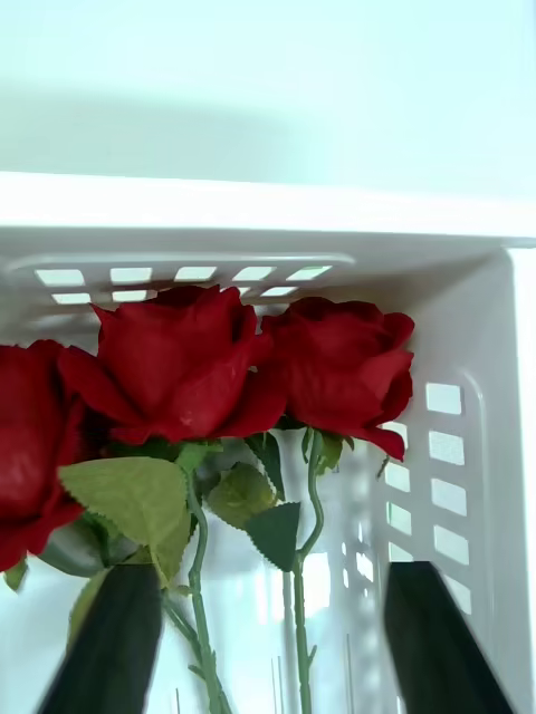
In terms of distance to the camera, between the spot at pixel (374,366) and the spot at pixel (106,205) the larger belongs to the spot at pixel (374,366).
The distance between the lens and the roses at (189,358) is 16.4 centimeters.
Measured in 3D, the distance from the roses at (189,358) to the spot at pixel (108,60) is 17.8 centimeters.
Looking through the camera, the spot at pixel (391,156) is about 28.5 centimeters away.
